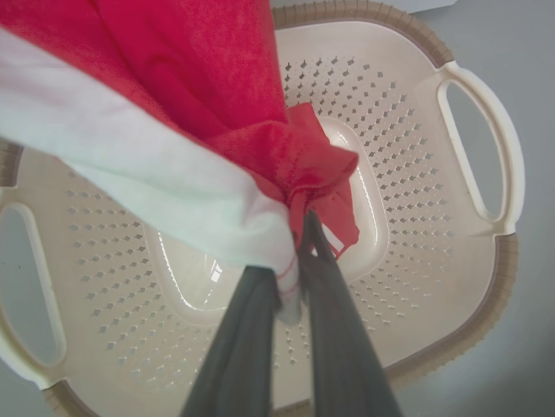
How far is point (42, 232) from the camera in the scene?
0.191 m

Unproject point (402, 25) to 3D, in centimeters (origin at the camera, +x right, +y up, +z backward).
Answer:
(8.7, 12.7, -19.9)

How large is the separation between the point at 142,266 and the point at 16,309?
204 mm

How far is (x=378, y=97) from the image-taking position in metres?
0.275

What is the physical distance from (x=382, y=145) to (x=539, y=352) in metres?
0.317

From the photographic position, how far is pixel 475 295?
21.0 cm

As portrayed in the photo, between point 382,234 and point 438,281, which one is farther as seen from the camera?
point 382,234

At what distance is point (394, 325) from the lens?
0.782 feet

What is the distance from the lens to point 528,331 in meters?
0.338

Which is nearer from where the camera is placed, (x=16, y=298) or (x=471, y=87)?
(x=471, y=87)

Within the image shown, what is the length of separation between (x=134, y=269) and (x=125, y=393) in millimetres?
92

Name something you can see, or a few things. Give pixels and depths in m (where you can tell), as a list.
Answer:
- basket (427, 190): 0.277 m
- clothes (203, 111)

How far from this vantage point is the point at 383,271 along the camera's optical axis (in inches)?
12.90

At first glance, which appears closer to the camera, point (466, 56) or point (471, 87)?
point (471, 87)

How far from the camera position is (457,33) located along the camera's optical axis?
1.162 ft

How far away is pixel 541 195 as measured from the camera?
0.343 m

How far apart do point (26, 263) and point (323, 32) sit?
0.391m

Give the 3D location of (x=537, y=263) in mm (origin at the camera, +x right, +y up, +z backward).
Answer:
(316, -68, -340)
